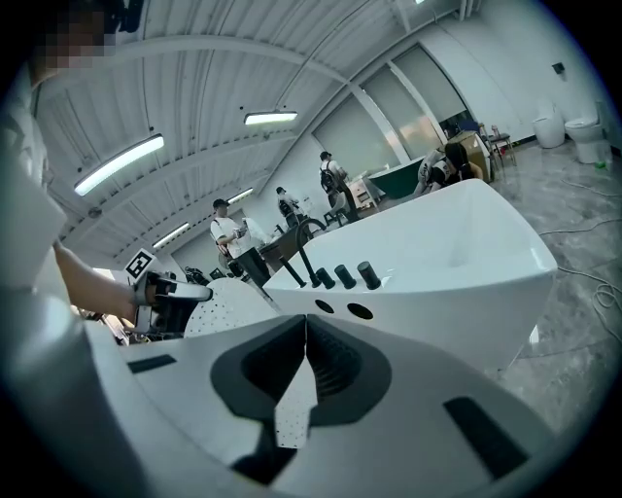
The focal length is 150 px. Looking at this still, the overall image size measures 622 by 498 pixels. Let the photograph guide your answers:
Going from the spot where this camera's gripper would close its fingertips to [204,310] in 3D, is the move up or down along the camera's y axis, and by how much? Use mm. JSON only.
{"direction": "down", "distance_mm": 57}

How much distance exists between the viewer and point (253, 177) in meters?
4.61

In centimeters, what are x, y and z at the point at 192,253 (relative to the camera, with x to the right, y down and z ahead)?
(-413.2, 29.1, 439.5)

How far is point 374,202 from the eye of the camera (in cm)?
313.7

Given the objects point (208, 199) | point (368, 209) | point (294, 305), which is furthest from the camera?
point (208, 199)

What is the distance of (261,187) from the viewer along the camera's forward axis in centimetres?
547.4

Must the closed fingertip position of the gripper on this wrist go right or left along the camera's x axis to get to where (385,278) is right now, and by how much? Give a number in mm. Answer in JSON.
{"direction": "right", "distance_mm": 248}

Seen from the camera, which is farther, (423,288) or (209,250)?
(209,250)

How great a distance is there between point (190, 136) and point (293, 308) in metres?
2.84

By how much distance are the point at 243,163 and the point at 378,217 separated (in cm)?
407.0

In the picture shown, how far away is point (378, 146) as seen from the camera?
2.81m

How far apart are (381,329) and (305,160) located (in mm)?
4482

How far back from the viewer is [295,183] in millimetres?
4622

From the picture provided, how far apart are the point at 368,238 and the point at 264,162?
4.84m

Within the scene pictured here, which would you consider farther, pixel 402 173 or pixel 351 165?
pixel 351 165

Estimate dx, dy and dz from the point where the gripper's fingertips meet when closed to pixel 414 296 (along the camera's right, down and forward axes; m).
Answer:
(0.283, 0.082, 0.222)

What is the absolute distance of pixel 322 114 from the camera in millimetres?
3001

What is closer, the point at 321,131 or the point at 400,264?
the point at 400,264

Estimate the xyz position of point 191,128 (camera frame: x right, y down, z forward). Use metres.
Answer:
(-1.765, -1.742, 1.488)

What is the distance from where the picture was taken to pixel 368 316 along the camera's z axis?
511 mm

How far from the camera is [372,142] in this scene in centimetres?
283.4

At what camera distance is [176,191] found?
2462 millimetres

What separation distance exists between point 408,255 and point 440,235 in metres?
0.14

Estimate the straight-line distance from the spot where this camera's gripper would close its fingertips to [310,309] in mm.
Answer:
783

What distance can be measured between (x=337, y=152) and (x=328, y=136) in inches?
18.85

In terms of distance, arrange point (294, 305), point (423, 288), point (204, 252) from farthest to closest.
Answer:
point (204, 252), point (294, 305), point (423, 288)

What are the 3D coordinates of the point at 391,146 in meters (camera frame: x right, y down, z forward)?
(1.800, -2.189, 2.654)
